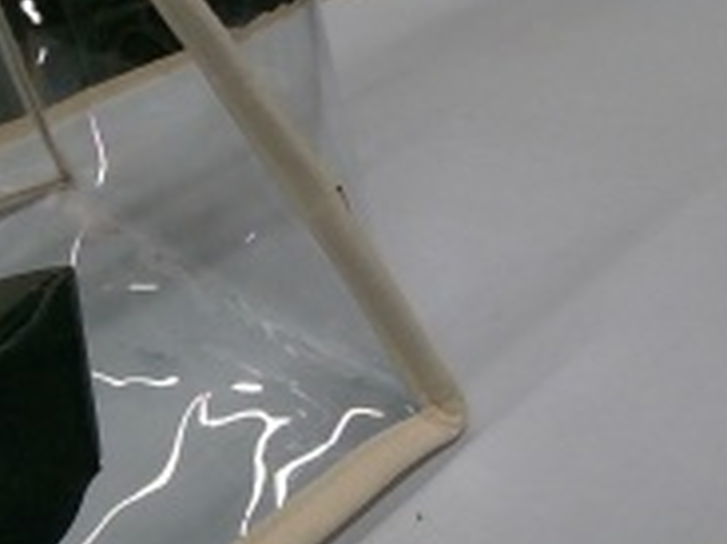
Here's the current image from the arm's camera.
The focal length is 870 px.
Pixel [288, 283] appears at a camera distance of 27.3 cm.
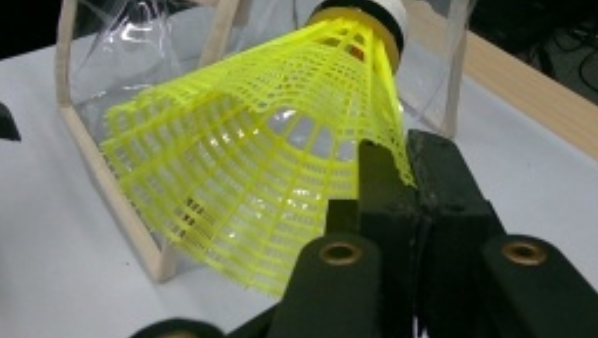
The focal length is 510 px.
Pixel [571, 45] appears at a camera distance of 164.6 cm.
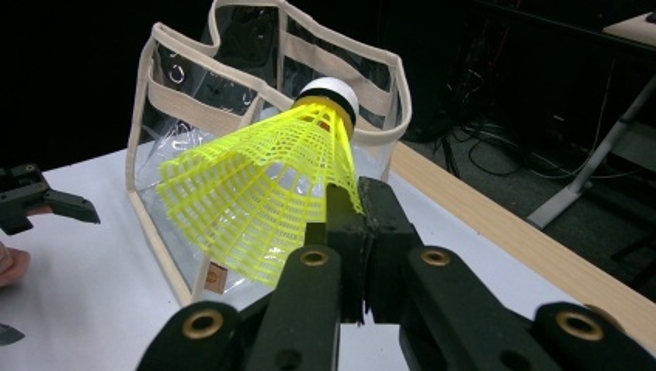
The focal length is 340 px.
Pixel [645, 197] appears at a camera distance of 151.9 cm.
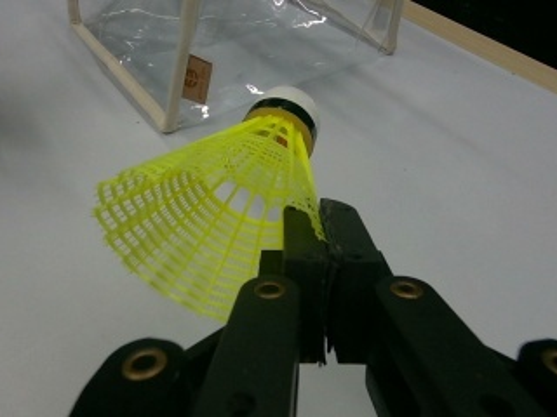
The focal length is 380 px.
Pixel [235, 254] appears at a camera distance of 15.5 cm.
